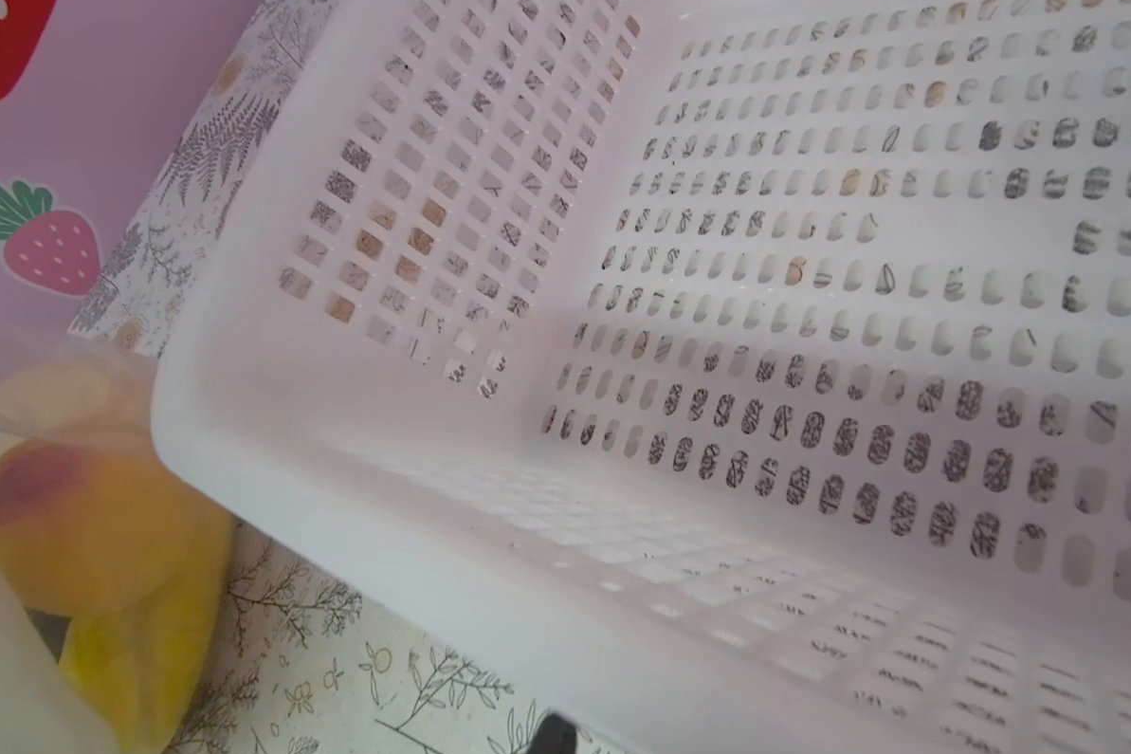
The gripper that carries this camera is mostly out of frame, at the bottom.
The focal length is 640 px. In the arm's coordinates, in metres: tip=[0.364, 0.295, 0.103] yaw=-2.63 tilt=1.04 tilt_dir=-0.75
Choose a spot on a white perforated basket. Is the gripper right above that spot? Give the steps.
White perforated basket: pixel (874, 309)
Spot straight below the gripper: (633, 750)
Error right in the image ≈ 0.041 m
Error up in the image ≈ 0.110 m
Image right, in the arm's axes = (cos(yaw), sin(yaw)) = (cos(-2.63), sin(-2.63)) = (-0.872, -0.490)
Image up, in the arm's axes = (-sin(yaw), cos(yaw)) = (0.490, -0.872)
Move = error right × image right + error up × image up = 0.041 × (-0.872, -0.490) + 0.110 × (0.490, -0.872) = (0.018, -0.116) m
New position = tip + move = (0.364, 0.295) + (0.018, -0.116) = (0.382, 0.179) m
Distance to move = √(0.018² + (-0.116)²) = 0.117 m
Lined up (within 0.02 m)? 0.117 ≥ 0.02, so no
